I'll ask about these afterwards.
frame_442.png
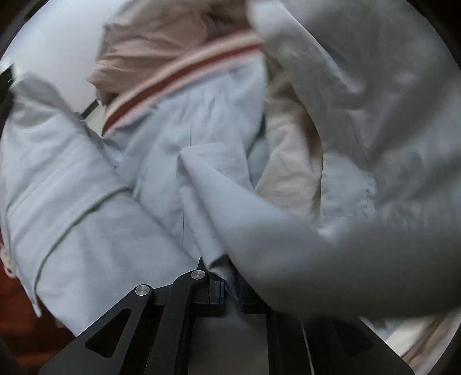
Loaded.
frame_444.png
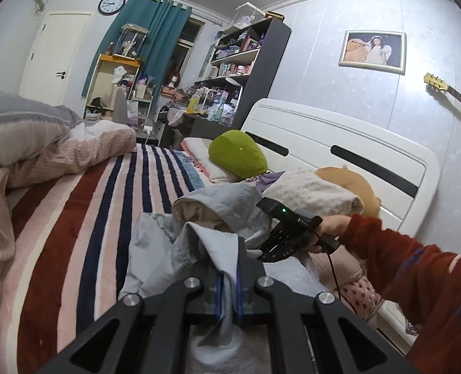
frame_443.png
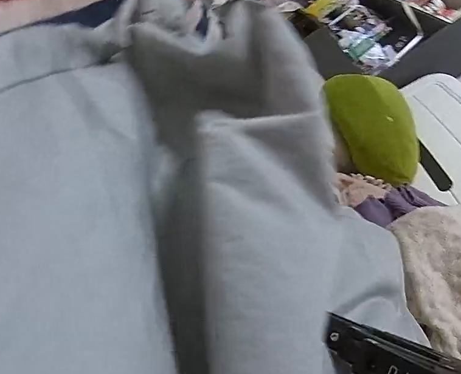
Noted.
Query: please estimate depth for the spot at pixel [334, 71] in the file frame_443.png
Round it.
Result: Maybe 1.45 metres.
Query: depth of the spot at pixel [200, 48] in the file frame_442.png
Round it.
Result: The depth is 0.35 metres.
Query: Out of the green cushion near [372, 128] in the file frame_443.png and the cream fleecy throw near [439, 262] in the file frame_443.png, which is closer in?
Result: Going with the cream fleecy throw.
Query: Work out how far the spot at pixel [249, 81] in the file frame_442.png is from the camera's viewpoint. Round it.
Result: Estimated at 0.20 metres.
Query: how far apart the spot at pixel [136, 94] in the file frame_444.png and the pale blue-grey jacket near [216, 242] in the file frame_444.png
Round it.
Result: 2.82 metres or so.
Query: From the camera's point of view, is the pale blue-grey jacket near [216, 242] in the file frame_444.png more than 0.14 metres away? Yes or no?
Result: no
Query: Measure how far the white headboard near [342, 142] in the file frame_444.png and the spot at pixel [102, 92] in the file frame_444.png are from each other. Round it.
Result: About 2.85 metres, straight-line.
